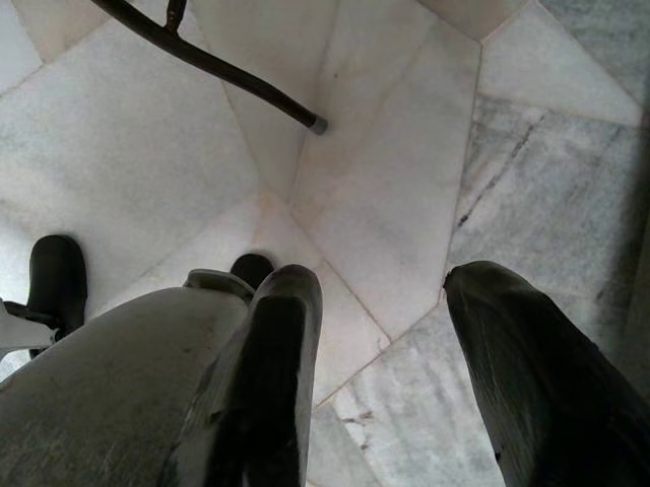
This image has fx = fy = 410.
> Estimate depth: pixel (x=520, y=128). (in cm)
Depth: 64.4 cm.
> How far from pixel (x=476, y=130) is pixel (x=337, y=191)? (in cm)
Approximately 23.8 cm.
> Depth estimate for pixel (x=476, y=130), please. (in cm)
Pixel (x=476, y=130) sits about 63.7 cm away.
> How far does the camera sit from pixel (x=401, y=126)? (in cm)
I'd say 62.6 cm.
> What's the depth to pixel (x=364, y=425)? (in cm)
I'd estimate 63.0 cm.
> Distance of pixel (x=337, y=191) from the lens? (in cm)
I'd say 61.9 cm.
